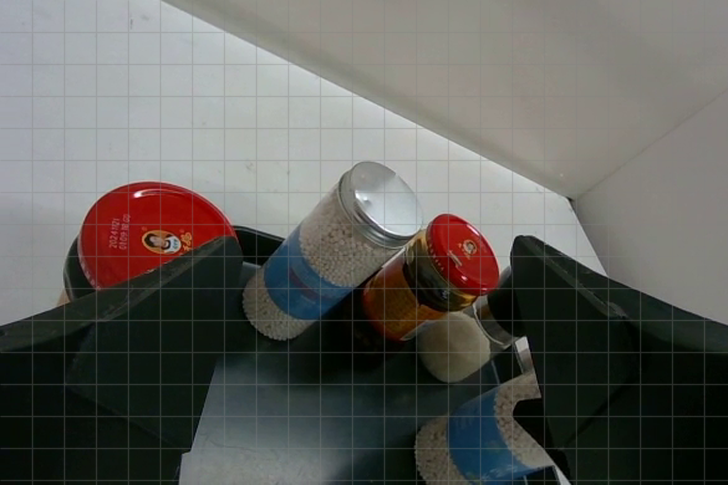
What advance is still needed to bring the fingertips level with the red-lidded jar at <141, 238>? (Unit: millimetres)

about 31 mm

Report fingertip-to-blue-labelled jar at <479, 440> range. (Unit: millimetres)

about 251 mm

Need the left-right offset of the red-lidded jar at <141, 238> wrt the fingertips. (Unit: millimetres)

98 mm left

